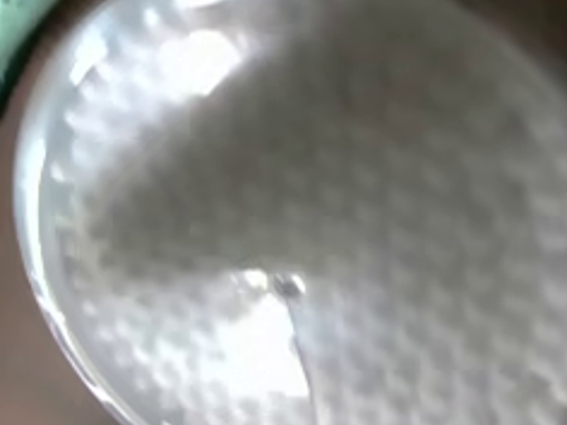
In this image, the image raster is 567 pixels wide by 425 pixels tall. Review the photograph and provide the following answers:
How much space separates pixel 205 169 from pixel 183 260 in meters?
0.013

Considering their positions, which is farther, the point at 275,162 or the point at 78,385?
the point at 78,385

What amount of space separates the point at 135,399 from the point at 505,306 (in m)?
0.054

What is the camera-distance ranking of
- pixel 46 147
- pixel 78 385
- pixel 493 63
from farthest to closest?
pixel 78 385 > pixel 46 147 > pixel 493 63

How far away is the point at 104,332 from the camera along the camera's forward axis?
10.8cm

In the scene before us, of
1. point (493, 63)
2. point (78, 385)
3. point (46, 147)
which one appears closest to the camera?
point (493, 63)

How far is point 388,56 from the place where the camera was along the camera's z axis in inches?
3.15

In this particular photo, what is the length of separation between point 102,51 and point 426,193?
0.041m

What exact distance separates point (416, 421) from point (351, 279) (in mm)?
20

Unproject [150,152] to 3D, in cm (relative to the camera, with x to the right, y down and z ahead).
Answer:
(-1.6, -0.7, 9.3)

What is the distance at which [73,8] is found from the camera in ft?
0.607

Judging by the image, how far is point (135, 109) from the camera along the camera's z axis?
9.2 cm

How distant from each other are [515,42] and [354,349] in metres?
0.040

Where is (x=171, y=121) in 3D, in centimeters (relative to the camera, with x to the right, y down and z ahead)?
(-1.3, -1.1, 9.0)

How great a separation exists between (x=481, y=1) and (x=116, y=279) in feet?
0.188

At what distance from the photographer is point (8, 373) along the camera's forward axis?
25.5 cm

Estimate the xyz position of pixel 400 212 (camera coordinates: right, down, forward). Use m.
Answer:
(0.013, 0.000, 0.086)

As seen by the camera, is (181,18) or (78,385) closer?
(181,18)

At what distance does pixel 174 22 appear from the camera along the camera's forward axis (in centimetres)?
8.6

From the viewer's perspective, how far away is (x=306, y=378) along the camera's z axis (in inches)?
3.90

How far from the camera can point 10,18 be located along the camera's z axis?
0.534 feet

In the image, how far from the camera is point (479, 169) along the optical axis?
0.082 metres
